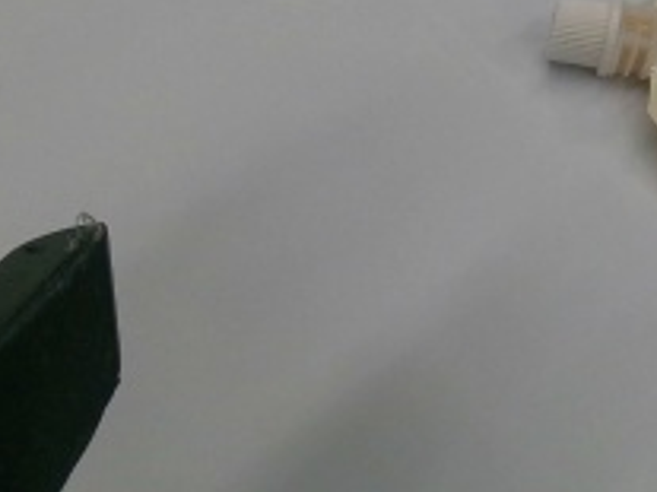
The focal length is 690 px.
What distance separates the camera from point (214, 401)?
158 mm

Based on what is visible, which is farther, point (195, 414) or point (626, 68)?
point (626, 68)

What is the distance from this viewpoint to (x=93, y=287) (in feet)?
0.30

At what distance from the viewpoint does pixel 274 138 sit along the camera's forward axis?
19.6cm

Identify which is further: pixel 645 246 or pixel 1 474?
pixel 645 246

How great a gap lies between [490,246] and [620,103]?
5.8cm

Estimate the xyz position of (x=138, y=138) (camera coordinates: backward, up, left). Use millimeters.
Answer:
(-203, 32, 56)

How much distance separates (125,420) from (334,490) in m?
0.05

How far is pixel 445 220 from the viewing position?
0.17 m

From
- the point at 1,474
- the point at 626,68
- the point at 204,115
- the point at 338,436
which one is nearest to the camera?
the point at 1,474

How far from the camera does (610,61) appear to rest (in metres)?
0.18

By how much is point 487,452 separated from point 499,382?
0.01 meters

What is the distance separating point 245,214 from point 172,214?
20 mm

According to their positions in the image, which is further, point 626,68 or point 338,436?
point 626,68

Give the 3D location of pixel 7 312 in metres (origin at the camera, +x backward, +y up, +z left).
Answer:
(-0.073, -0.007, 0.034)

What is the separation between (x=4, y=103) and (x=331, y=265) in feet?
0.41

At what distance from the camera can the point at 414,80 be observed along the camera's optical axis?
7.83 inches

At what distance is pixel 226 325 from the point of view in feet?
0.55

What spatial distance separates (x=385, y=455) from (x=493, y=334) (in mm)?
36

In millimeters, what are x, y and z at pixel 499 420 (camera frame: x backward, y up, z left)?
(-147, -37, -36)

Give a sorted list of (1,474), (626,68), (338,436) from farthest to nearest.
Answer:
(626,68), (338,436), (1,474)

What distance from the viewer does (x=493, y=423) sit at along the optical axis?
146mm

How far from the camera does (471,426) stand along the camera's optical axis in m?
0.15
